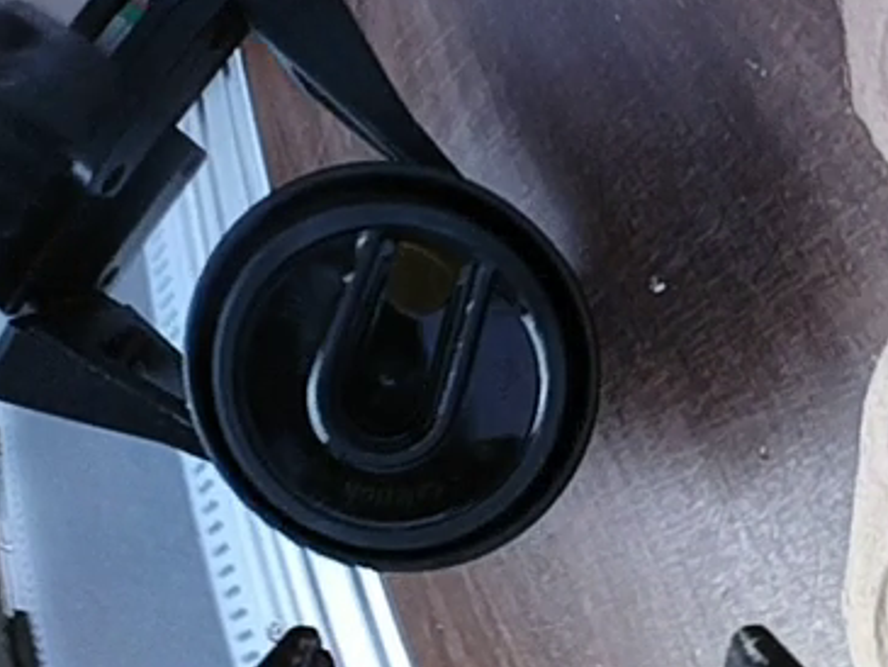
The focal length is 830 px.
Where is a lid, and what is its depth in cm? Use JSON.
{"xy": [392, 366], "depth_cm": 16.3}
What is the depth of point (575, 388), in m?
0.165
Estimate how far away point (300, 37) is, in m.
0.169
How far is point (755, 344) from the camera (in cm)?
21.4
